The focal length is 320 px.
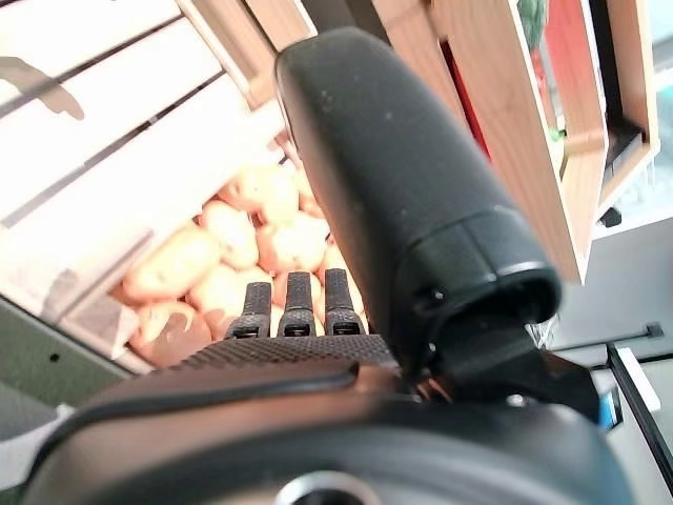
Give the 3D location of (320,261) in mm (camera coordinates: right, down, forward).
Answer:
(-18, 19, 416)

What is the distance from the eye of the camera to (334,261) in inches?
16.77

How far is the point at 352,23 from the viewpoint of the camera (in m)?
0.338

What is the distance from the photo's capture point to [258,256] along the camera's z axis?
14.13 inches

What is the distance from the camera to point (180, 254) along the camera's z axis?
0.266 m

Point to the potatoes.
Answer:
[252, 241]

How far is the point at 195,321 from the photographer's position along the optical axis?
27.1 centimetres

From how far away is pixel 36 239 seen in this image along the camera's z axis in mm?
266

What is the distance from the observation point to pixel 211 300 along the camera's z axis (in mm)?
286

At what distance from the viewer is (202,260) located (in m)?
0.282

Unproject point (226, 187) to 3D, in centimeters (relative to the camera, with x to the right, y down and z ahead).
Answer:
(-11.1, -6.1, 33.3)
